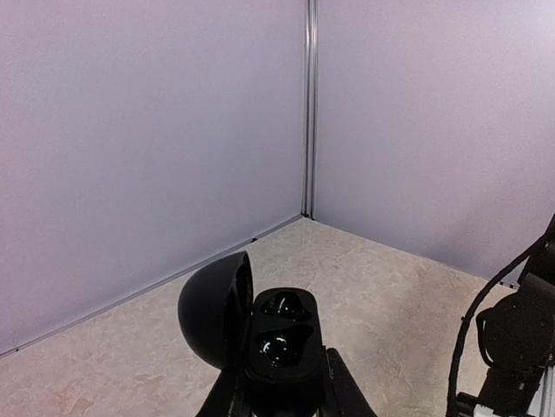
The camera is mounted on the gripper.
Relative to the camera, the spot at pixel [356, 10] sits at a depth of 72.4cm.
Weighing the spot at pixel [153, 329] against the spot at pixel [207, 348] for camera distance, the nearer is the spot at pixel [207, 348].
The distance between the lens and the spot at pixel [248, 46] is 69.1cm.
The straight-line distance between the spot at pixel [153, 329] and the spot at pixel [444, 356] is 51.5cm.
The direct distance between the spot at pixel [69, 341] and the spot at pixel [356, 10] works out to 104.2cm.
